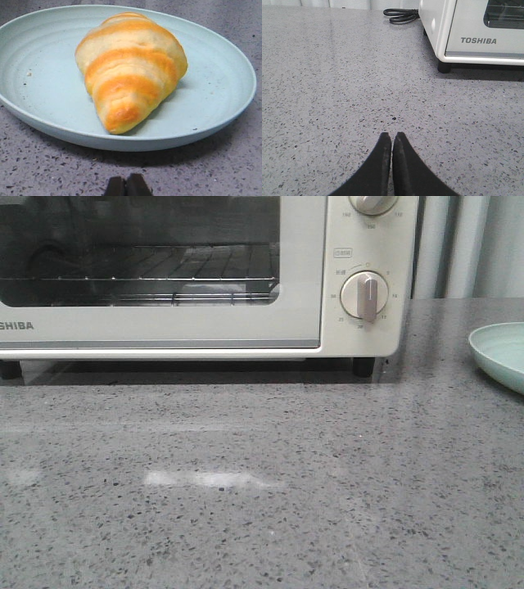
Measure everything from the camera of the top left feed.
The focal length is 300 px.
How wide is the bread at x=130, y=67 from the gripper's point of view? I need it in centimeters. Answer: Somewhere near 7.7 centimeters.
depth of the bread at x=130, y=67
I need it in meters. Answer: It's roughly 0.204 meters from the lens.
